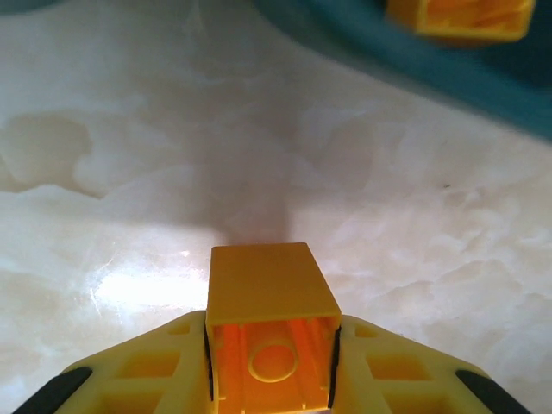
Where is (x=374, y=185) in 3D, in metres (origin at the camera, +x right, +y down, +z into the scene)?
(0.039, -0.009, 0.128)

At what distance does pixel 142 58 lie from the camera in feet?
0.34

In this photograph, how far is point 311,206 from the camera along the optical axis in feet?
0.42

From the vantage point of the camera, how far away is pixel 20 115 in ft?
0.34

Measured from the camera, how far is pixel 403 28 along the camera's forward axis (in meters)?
0.09

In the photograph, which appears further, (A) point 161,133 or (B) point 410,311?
(B) point 410,311

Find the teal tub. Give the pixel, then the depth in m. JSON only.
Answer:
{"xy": [448, 73], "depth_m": 0.117}

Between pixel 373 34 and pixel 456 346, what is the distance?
0.467 ft

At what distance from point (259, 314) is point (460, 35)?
9.0 centimetres

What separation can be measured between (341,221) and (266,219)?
0.094ft

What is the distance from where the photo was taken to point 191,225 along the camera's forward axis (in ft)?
0.40

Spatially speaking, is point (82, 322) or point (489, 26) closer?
point (489, 26)

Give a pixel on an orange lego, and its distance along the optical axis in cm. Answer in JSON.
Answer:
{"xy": [272, 289], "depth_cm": 9.1}

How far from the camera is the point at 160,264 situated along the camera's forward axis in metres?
0.12

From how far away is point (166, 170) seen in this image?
115 mm

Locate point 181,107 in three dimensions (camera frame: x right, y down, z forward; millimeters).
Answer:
(-29, -33, 110)

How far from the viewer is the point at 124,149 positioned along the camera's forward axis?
0.11m

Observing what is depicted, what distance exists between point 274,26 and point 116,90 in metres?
0.05

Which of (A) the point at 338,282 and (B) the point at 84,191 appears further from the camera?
(A) the point at 338,282
